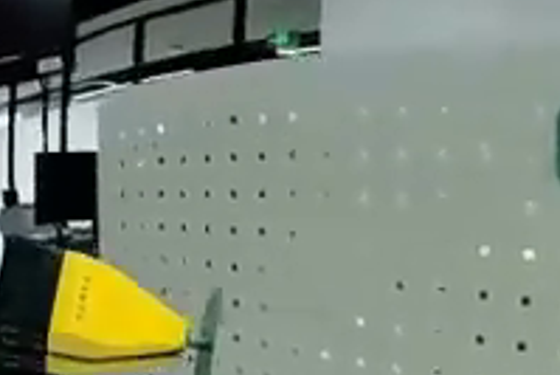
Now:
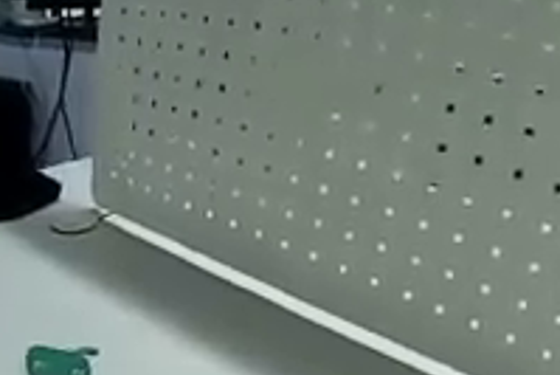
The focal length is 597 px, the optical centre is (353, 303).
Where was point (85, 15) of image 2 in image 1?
[91, 229]
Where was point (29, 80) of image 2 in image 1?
hidden
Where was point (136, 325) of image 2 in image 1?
out of view
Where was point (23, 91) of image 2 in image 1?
hidden
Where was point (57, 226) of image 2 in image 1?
out of view
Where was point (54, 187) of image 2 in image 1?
out of view
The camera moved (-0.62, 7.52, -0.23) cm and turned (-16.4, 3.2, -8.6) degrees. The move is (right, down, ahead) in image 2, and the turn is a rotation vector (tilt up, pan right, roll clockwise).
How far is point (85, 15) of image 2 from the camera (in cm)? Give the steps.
Same point in image 1: (91, 229)
Lens distortion: too large to triangulate
Depth: about 247.5 cm
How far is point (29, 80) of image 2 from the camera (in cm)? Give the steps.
Same point in image 1: hidden, so can't triangulate
Depth: about 225.1 cm
